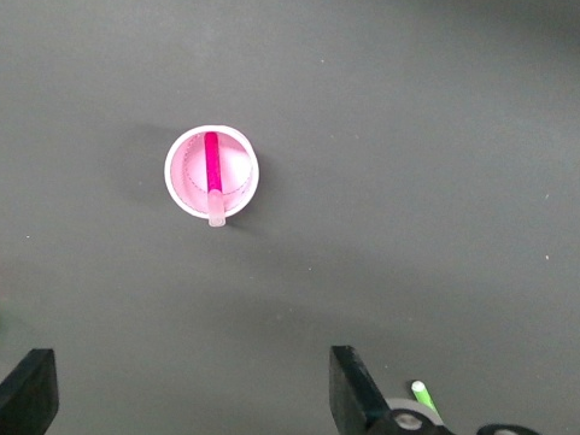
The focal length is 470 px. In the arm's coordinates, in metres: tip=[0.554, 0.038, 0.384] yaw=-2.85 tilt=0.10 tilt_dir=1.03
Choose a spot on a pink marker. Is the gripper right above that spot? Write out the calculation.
Pink marker: pixel (216, 211)
Where the gripper would land: (240, 202)
Error right in the picture ≈ -0.020 m
Error up in the picture ≈ 0.007 m
Picture right, in the arm's axes = (cos(yaw), sin(yaw)) = (cos(-2.85), sin(-2.85)) = (-0.958, -0.287)
Picture up, in the arm's axes = (-sin(yaw), cos(yaw)) = (0.287, -0.958)
Move = error right * picture right + error up * picture up = -0.020 * (-0.958, -0.287) + 0.007 * (0.287, -0.958) = (0.021, -0.001) m
New position = tip + move = (0.554, 0.038) + (0.021, -0.001) = (0.575, 0.037) m
Distance to move = sqrt(0.021^2 + (-0.001)^2) = 0.021 m
Lined up (within 0.02 m)? 0.021 >= 0.02, so no
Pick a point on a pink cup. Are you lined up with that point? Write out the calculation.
Pink cup: pixel (185, 165)
Where the gripper would land: (240, 202)
Error right in the picture ≈ -0.061 m
Error up in the picture ≈ 0.046 m
Picture right, in the arm's axes = (cos(yaw), sin(yaw)) = (cos(-2.85), sin(-2.85)) = (-0.958, -0.287)
Picture up, in the arm's axes = (-sin(yaw), cos(yaw)) = (0.287, -0.958)
Move = error right * picture right + error up * picture up = -0.061 * (-0.958, -0.287) + 0.046 * (0.287, -0.958) = (0.072, -0.027) m
New position = tip + move = (0.554, 0.038) + (0.072, -0.027) = (0.626, 0.011) m
Distance to move = sqrt(0.072^2 + (-0.027)^2) = 0.077 m
Lined up (within 0.02 m)? 0.077 >= 0.02, so no
